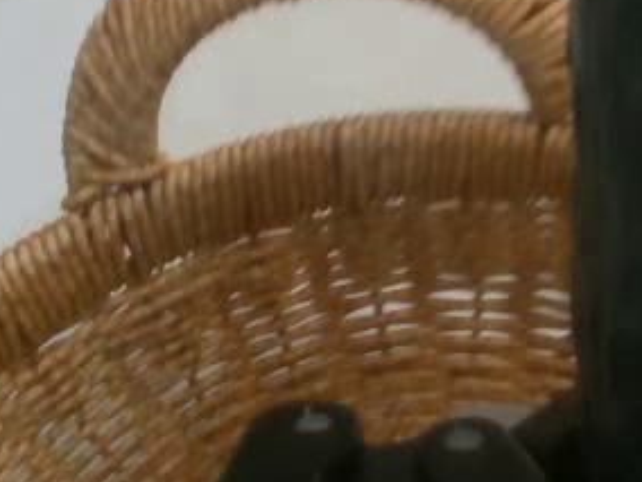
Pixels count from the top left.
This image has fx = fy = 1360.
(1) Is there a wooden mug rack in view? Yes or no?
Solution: No.
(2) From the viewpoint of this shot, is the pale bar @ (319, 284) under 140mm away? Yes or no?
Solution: Not in view.
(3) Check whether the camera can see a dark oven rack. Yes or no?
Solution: No.
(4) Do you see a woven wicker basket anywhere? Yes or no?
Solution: Yes.
